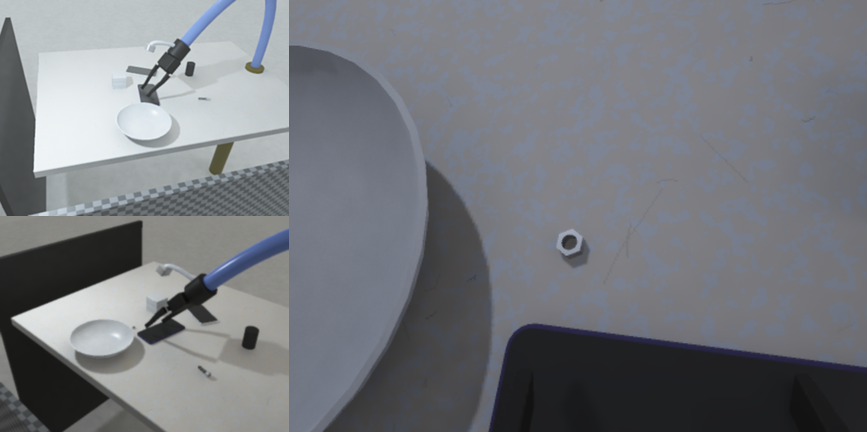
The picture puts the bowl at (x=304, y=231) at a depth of 23.9 cm.
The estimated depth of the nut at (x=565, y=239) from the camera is 20.8 cm.
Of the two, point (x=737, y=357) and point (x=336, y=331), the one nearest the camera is point (x=737, y=357).
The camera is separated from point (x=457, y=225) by 22.6 cm.
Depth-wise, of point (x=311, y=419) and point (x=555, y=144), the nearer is point (x=311, y=419).
